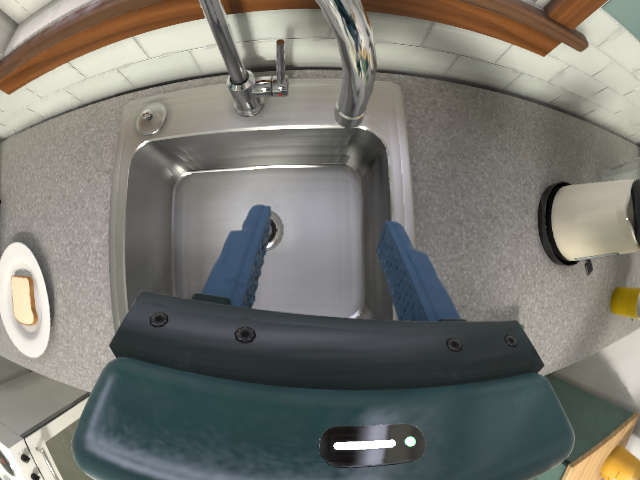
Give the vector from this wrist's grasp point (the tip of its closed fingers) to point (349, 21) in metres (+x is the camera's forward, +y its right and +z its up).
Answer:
(-0.032, 0.012, 0.112)

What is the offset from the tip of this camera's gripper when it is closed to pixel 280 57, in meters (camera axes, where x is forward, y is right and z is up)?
(0.156, -0.054, 0.228)

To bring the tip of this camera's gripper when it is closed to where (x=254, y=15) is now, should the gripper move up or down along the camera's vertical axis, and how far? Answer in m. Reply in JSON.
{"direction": "up", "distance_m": 0.318}

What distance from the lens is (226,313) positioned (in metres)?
0.062

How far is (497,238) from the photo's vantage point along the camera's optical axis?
0.447 m

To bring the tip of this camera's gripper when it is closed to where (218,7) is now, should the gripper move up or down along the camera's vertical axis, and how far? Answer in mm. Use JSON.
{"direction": "up", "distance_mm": 228}

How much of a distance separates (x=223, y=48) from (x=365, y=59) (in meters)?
0.225

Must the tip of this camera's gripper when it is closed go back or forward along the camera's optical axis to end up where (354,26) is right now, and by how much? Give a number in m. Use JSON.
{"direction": "back", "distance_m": 0.029}

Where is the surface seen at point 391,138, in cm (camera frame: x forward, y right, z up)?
(44.3, 12.0, 17.0)

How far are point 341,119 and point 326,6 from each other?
0.358 feet

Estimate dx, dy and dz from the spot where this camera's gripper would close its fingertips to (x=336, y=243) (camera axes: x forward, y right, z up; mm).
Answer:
(453, 32, -13)

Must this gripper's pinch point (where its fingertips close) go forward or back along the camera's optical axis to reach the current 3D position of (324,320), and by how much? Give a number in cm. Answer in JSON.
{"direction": "back", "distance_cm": 8.7}

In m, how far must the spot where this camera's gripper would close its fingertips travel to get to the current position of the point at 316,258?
0.452

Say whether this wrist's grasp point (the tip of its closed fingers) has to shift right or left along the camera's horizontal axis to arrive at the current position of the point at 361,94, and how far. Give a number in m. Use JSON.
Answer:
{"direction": "right", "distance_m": 0.025}

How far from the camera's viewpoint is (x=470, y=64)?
40.8cm

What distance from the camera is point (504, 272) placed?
44.5cm

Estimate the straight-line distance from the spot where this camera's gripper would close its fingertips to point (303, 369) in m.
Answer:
0.105

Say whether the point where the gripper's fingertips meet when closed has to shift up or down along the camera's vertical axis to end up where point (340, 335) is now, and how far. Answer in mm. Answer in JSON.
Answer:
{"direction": "down", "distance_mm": 28}

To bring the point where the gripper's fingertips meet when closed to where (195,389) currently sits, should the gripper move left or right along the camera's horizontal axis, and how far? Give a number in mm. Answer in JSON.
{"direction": "left", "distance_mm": 26}
